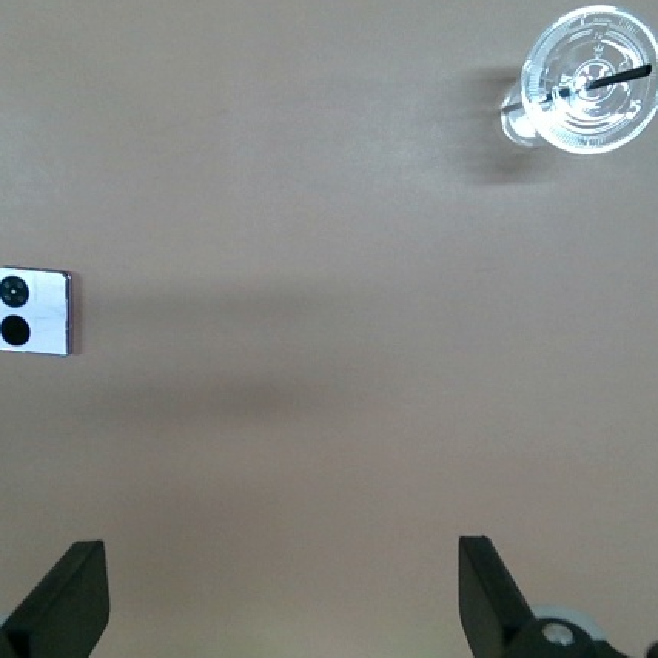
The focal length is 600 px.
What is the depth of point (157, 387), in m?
0.62
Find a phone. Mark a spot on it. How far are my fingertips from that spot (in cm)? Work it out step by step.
Where the fingertips would meet: at (283, 547), depth ≈ 16.4 cm
Phone: at (33, 298), depth ≈ 58.9 cm
Ahead = object depth - fingertip depth = 58.9 - 16.4 = 42.5 cm
Right of the fingertips ≈ -27.6 cm
Down from the fingertips ≈ -9.2 cm
Total distance = sqrt(ahead^2 + right^2 + down^2) = sqrt(42.5^2 + (-27.6)^2 + (-9.2)^2) = 51.5 cm
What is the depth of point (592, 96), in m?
0.41
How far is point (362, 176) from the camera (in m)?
0.56
